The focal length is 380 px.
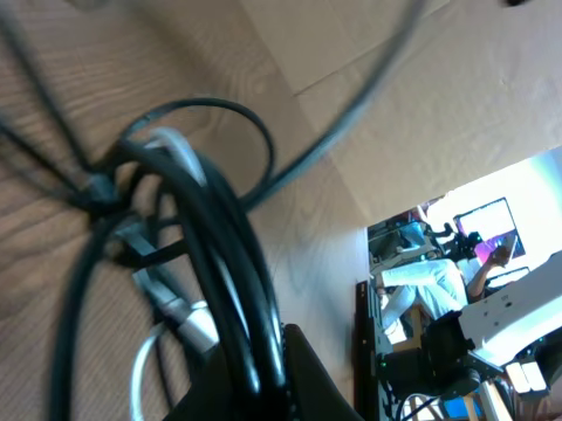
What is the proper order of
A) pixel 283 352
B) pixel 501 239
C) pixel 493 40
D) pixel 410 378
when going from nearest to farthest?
1. pixel 283 352
2. pixel 410 378
3. pixel 493 40
4. pixel 501 239

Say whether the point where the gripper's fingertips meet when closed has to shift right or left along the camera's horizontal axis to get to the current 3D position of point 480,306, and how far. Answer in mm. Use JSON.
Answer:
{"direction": "right", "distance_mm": 247}

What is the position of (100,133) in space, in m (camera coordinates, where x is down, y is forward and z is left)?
(-0.060, 0.291, 0.142)

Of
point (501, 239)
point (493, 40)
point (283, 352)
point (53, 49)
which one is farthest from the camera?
point (501, 239)

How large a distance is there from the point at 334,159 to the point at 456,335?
60.7 cm

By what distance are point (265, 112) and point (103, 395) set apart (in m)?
0.56

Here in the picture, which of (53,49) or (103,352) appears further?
(53,49)

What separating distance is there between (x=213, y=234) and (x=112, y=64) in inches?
13.25

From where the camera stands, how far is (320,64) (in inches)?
35.32

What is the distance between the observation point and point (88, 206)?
0.25m

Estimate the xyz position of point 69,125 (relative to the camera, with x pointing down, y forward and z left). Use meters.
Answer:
(-0.061, 0.267, 0.153)

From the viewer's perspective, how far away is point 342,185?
0.99 m

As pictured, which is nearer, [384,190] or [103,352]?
[103,352]

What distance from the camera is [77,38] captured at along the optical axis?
12.41 inches

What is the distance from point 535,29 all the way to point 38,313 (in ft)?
3.23

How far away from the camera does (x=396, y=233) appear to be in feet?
9.16

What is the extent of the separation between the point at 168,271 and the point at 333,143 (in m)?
0.76

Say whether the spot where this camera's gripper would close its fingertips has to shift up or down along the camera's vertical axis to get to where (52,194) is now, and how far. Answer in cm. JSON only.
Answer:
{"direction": "up", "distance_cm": 4.4}

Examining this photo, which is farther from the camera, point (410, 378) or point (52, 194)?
point (410, 378)

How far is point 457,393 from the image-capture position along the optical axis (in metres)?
0.47

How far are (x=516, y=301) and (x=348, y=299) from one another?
263 mm

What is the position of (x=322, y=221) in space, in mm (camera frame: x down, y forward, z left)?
(21, 705, -75)

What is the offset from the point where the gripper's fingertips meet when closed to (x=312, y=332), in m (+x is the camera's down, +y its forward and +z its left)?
(0.117, 0.375, -0.043)

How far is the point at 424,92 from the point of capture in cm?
89.3

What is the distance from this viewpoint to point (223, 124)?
19.71 inches

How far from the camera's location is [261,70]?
77.6 centimetres

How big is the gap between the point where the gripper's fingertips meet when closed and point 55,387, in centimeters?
15.3
